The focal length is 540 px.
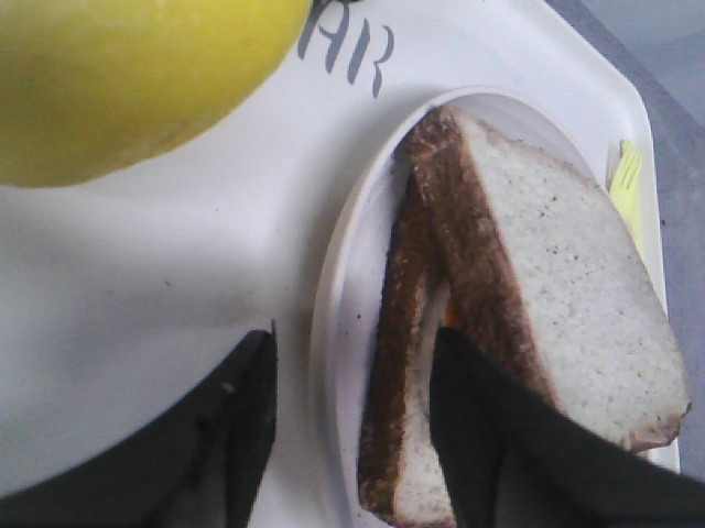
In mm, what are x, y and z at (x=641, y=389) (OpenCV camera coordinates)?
(95, 50, 180)

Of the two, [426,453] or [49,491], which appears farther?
[426,453]

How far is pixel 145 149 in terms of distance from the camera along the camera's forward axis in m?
0.10

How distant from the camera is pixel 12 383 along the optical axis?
4.31 inches

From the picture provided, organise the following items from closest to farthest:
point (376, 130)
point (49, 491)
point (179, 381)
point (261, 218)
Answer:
point (49, 491) < point (179, 381) < point (261, 218) < point (376, 130)

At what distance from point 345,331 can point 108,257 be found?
0.08m

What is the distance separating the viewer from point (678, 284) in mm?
411

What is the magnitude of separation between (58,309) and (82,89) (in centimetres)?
5.6

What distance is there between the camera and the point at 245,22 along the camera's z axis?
3.59 inches

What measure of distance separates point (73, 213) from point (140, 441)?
66mm

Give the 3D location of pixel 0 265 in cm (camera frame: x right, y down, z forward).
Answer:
(-7.2, 0.5, 11.1)

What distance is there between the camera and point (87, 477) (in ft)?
0.22

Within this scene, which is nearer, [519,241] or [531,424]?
[531,424]

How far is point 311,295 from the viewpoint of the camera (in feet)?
0.54

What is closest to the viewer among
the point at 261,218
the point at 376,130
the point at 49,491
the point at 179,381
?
the point at 49,491

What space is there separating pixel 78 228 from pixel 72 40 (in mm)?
55

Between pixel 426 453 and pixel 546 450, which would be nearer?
pixel 546 450

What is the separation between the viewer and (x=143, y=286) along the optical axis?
0.13 metres

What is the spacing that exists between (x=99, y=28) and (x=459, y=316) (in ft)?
0.38

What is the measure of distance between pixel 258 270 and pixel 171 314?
0.03 metres

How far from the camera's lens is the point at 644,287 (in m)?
0.22

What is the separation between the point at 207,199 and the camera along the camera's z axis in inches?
5.68

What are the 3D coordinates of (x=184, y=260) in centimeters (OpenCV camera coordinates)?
(-4.3, 0.5, 13.8)
